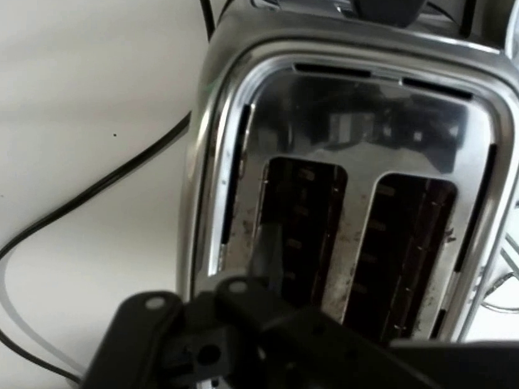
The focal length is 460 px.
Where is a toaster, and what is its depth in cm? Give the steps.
Position in the image: (358, 137)
Edges: (192, 125), (513, 195)
Span in pixels = sqrt((513 - 192)**2 + (195 - 125)**2) = 329 px
True span ~ 14.1 cm
Distance = focal length * true span / span in pixels = 460 * 14.1 / 329 = 19.7 cm
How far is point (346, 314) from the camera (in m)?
0.244
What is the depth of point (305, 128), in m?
0.187
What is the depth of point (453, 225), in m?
0.212
